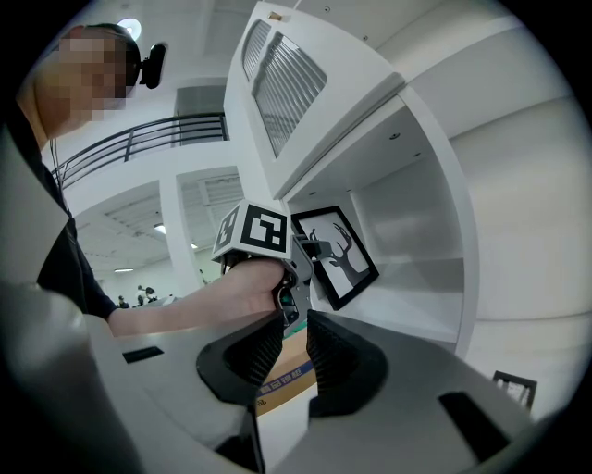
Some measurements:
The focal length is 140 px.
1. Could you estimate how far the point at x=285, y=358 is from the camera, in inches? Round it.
20
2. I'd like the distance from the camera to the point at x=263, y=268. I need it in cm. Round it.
14
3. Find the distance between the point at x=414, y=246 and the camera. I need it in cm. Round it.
29
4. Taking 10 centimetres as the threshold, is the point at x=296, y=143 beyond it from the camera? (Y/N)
Y
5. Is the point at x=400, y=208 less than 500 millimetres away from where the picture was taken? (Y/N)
Y
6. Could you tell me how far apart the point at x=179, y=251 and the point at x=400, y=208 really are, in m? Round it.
1.71
